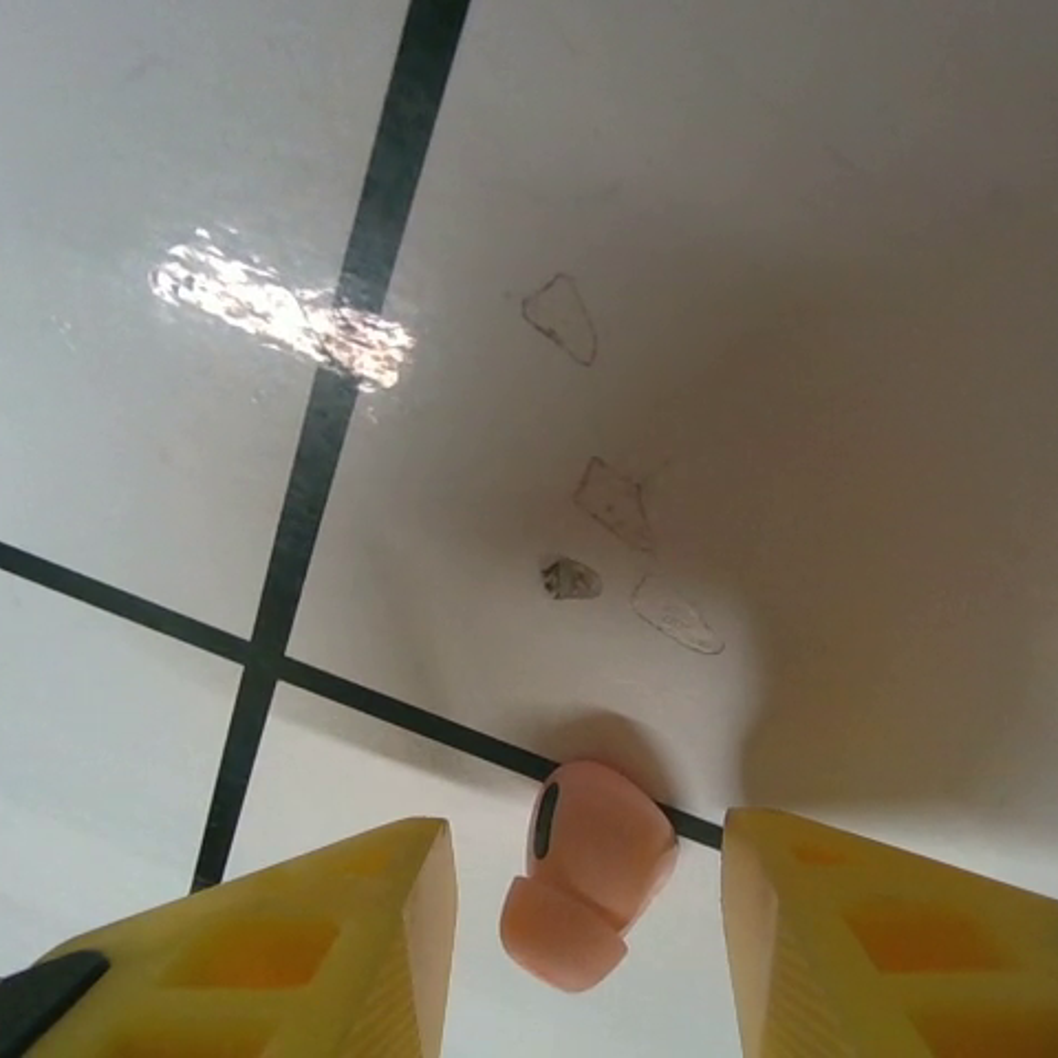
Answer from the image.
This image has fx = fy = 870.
How far from the camera would you say the pink earbud is? Measure in centimeters.
Approx. 9.1 cm.
How wide does the hand have to open to take the pink earbud? Measure in centimeters.
Approx. 1.4 cm.
